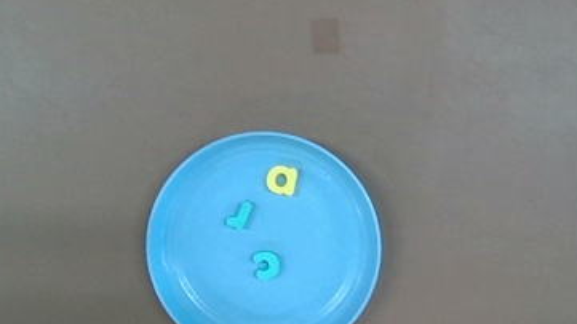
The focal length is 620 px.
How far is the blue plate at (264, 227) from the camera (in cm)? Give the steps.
Physical span: about 19.7 cm
Opposite edges: (147, 247), (381, 247)
Apparent span = 381 - 147 = 234 px
Depth = focal length * physical span / apparent span = 620 * 19.7 / 234 = 52.2 cm
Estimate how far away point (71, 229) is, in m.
0.543
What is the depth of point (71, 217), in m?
0.542
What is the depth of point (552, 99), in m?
0.538
